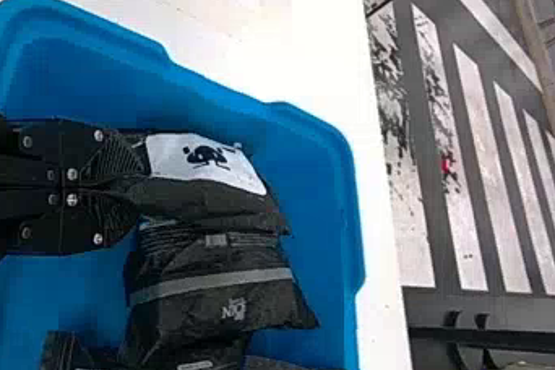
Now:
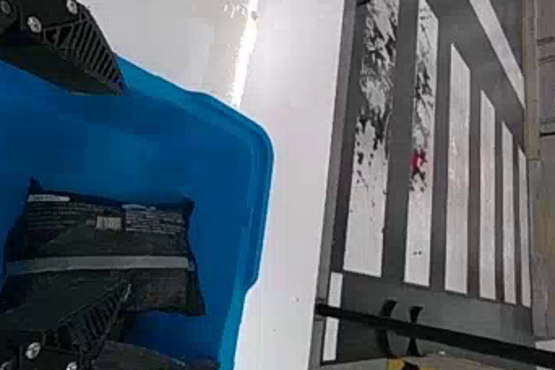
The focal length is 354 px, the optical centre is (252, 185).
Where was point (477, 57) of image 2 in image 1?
[481, 51]
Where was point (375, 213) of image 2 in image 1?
[416, 222]
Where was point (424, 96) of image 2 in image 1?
[438, 98]
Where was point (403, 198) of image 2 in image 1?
[440, 202]
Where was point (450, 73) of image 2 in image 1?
[458, 71]
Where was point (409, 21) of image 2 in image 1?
[407, 30]
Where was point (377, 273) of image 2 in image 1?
[431, 284]
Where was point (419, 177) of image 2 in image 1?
[451, 178]
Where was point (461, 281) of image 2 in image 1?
[522, 280]
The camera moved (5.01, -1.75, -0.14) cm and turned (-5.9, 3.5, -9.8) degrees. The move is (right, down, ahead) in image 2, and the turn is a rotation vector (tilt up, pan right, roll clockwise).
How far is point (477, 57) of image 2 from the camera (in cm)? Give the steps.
Match in image 1: (481, 51)
Lens distortion: small
With the camera's turn undone = (481, 51) rotated by (5.9, -3.5, 9.8) degrees = (482, 54)
Parallax in x = 482 - 477 = 5 px, too small to triangulate
Estimated depth ≈ 376.8 cm
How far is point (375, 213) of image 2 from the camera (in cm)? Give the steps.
Match in image 1: (416, 222)
Lens distortion: small
With the camera's turn undone = (416, 222) rotated by (5.9, -3.5, 9.8) degrees = (384, 210)
Parallax in x = 384 - 375 = 9 px, too small to triangulate
Estimated depth ≈ 205.4 cm
